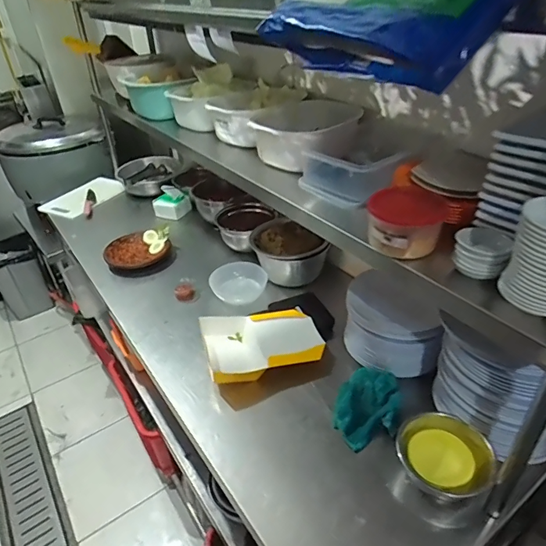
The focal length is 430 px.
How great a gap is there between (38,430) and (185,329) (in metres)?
1.381

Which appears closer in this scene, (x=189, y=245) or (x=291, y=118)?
(x=291, y=118)

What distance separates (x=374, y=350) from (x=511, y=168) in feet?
1.571

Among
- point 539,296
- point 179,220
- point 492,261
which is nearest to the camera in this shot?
point 539,296

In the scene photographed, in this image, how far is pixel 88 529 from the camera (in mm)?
1593

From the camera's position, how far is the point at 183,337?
107.5 centimetres

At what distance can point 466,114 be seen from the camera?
79.0cm

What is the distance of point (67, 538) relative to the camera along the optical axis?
5.173ft

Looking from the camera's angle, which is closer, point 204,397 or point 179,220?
point 204,397

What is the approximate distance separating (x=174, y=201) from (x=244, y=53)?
0.580 meters

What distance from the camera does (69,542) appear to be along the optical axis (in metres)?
1.569

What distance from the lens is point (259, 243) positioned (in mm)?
1249

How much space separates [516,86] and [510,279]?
0.361m

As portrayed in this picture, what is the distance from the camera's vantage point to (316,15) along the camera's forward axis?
0.499 metres

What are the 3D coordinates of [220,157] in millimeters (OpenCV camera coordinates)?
(-130, -285, 1066)

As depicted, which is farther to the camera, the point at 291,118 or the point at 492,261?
the point at 291,118

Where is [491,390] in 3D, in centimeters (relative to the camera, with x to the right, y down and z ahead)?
(33.9, 18.2, 67.1)

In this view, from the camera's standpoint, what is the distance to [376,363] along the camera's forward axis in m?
0.927

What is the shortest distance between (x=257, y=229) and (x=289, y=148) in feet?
1.332

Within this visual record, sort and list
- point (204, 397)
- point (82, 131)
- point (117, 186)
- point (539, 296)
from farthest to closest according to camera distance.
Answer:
point (82, 131) > point (117, 186) > point (204, 397) > point (539, 296)

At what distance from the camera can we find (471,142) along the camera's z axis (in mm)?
812

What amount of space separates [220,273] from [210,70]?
60.5 centimetres

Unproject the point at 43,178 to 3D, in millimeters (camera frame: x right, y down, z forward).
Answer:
(-1119, -464, 2107)
